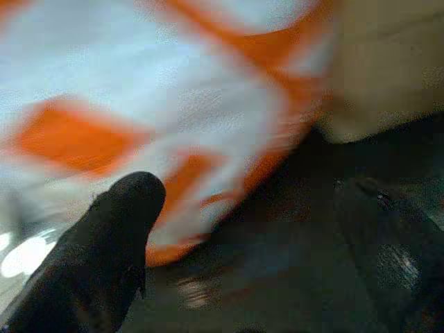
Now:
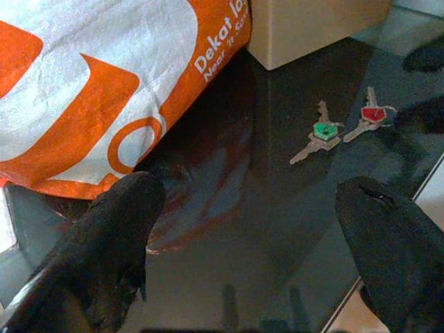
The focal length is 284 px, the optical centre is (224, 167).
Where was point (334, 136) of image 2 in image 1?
hidden
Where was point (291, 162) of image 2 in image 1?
hidden
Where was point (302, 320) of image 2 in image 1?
out of view
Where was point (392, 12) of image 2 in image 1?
out of view
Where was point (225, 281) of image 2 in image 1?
out of view
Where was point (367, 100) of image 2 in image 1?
out of view
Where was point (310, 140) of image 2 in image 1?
hidden
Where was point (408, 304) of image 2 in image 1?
on the gripper
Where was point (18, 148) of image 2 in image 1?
hidden
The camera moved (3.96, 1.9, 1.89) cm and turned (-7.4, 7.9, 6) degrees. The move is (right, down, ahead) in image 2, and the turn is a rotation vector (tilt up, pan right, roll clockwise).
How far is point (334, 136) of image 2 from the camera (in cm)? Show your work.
In image 1: hidden, so can't triangulate
Depth by eye: about 26.1 cm
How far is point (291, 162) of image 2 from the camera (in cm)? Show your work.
In image 1: hidden, so can't triangulate
Depth by eye: about 25.8 cm
